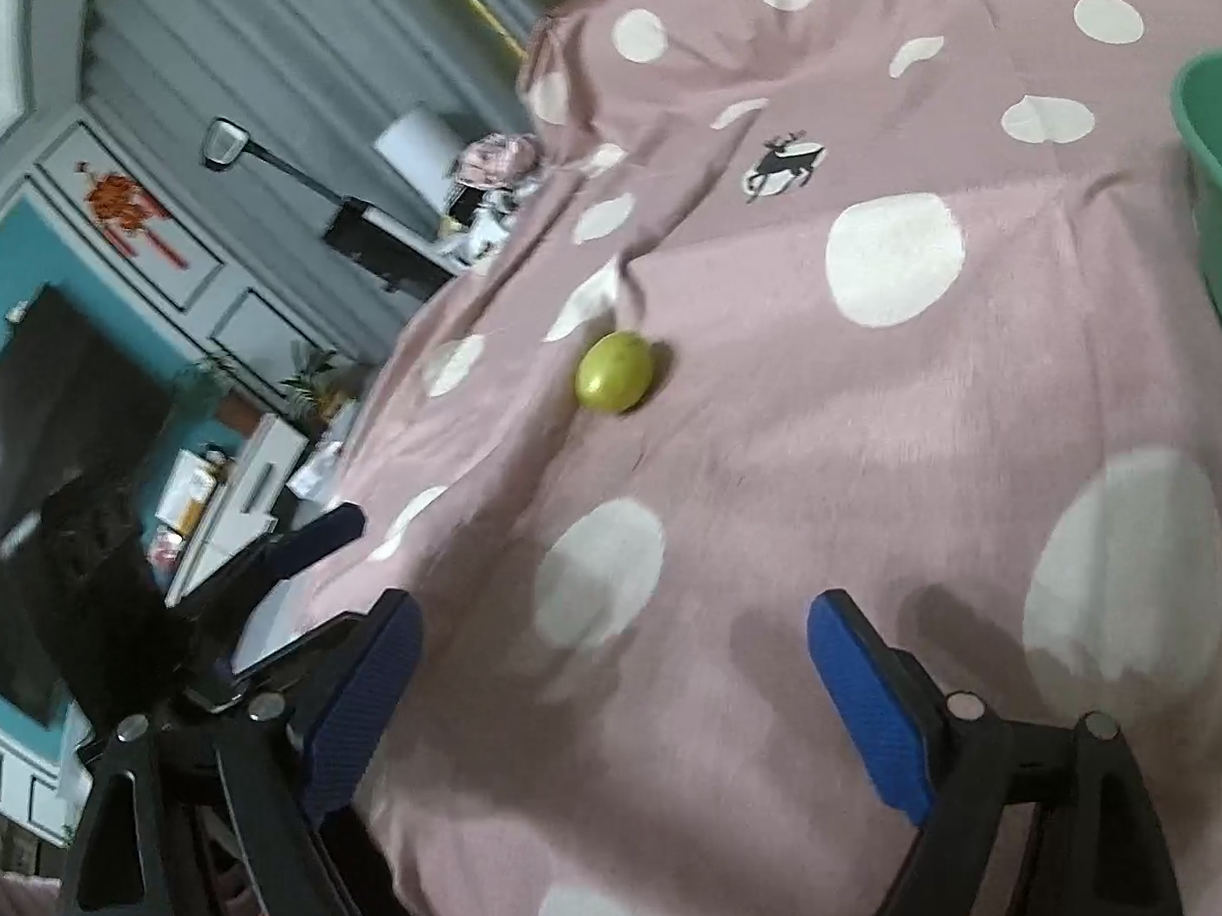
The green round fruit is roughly 3.6 cm across.
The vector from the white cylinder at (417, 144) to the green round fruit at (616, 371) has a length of 110.8 cm.
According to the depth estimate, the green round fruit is 25.0 cm from the camera.
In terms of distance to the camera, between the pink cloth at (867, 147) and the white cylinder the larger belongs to the white cylinder.
